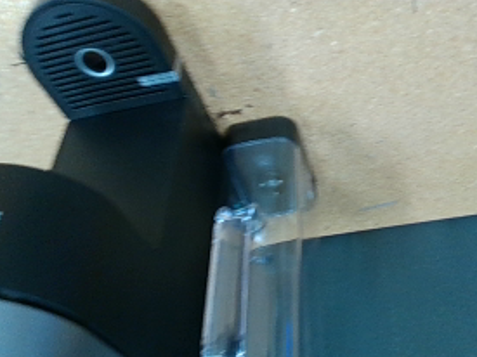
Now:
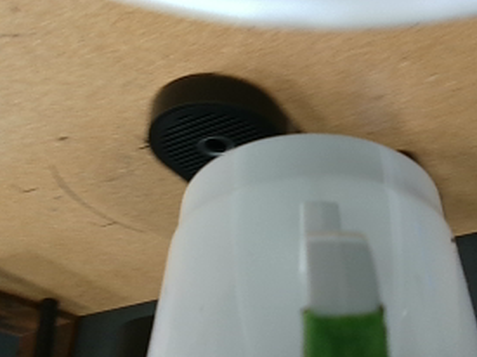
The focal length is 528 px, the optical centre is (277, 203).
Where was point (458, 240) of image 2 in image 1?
[331, 239]
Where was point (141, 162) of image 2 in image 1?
[12, 83]
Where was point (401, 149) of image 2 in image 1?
[285, 117]
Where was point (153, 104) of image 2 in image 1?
[34, 4]
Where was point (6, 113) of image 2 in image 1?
out of view
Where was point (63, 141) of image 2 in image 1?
out of view
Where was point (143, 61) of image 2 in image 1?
out of view
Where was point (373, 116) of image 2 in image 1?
[261, 69]
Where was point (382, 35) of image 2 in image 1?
out of view
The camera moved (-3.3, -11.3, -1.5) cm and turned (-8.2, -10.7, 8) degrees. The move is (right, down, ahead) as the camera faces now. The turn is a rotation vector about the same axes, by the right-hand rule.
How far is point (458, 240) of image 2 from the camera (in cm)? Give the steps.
Same point in image 1: (331, 239)
Lens distortion: small
Corrected for the turn = (331, 239) rotated by (8.2, 10.7, -8) degrees = (433, 148)
Parallax in y = 148 - 240 = -92 px
Pixels from centre = 148 - 203 = -55 px
Depth = (focal length × move down - pixels from centre × move ahead) / parallax = (528 × (-11.3) - (-55) × (-1.5)) / (-92) = (-5966.4 - 82.5) / (-92) = -6048.9 / (-92) = 65.7 cm
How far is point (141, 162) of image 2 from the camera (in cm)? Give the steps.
Same point in image 1: (12, 83)
Lens distortion: small
Corrected for the turn = (12, 83) rotated by (8.2, 10.7, -8) degrees = (100, 43)
Parallax in y = 43 - 162 = -119 px
Pixels from centre = 43 - 203 = -160 px
Depth = (focal length × move down - pixels from centre × move ahead) / parallax = (528 × (-11.3) - (-160) × (-1.5)) / (-119) = (-5966.4 - 240) / (-119) = -6206.4 / (-119) = 52.2 cm
